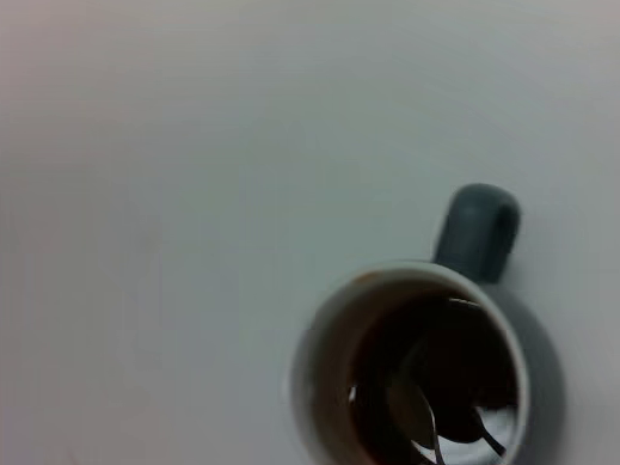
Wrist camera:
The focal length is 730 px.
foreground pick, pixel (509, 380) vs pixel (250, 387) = pixel (509, 380)
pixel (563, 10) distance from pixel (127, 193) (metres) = 0.233
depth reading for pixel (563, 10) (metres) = 0.320
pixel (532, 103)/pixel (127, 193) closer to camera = pixel (532, 103)
